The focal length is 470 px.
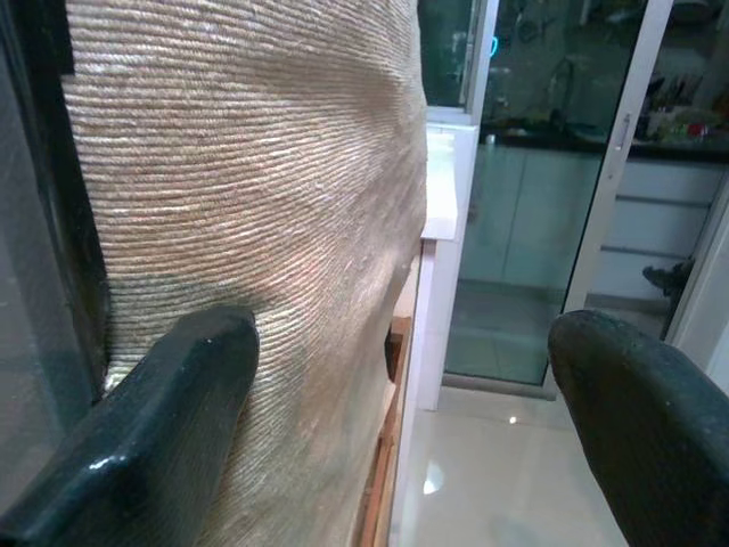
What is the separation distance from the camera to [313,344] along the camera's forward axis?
0.132 meters

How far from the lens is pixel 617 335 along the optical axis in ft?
0.262

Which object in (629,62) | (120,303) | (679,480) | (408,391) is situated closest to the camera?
(679,480)

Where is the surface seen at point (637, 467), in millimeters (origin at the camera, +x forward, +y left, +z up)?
(74, -43, -31)

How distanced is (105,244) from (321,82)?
6.1 centimetres

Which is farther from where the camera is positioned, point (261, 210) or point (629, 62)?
point (629, 62)

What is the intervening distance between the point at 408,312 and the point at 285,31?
0.591 meters

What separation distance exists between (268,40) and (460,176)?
3.176 feet

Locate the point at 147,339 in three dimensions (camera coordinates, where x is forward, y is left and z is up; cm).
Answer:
(9.9, 4.7, -1.4)

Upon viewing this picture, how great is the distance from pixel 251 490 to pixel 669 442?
98 millimetres

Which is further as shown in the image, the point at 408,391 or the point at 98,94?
the point at 408,391

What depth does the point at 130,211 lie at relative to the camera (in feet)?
0.280

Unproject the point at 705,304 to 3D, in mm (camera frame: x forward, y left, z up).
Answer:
(1020, -747, -69)

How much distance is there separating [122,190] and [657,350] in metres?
0.095

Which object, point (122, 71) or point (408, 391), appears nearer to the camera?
point (122, 71)

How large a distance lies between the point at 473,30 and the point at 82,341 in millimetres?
1103

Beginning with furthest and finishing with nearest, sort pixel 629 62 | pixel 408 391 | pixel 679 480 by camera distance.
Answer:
pixel 629 62
pixel 408 391
pixel 679 480

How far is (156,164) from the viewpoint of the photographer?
83 mm

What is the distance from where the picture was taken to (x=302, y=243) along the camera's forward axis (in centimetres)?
11.7

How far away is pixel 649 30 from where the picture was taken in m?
1.003

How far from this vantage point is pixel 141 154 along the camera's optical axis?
0.268 feet

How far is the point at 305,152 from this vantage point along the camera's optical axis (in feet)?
0.366

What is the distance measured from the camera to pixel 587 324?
89 mm
